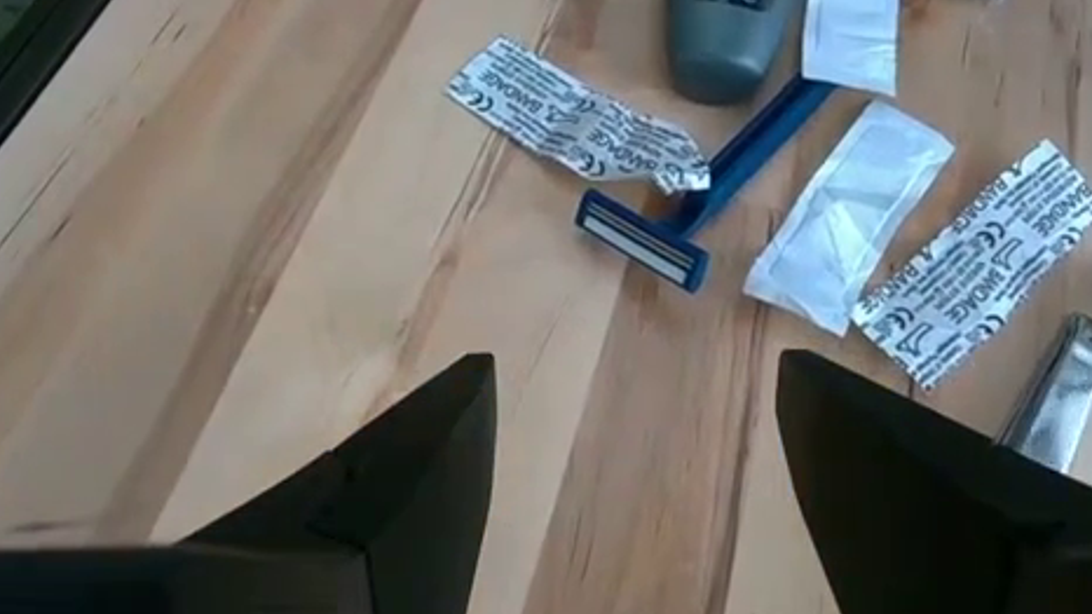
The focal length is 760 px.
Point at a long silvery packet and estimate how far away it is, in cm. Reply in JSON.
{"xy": [877, 174], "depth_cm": 22.1}
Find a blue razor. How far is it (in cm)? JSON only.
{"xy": [647, 240], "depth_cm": 19.5}
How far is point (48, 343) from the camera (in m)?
0.193
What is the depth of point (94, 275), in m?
0.201
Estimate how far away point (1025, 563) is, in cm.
5.7
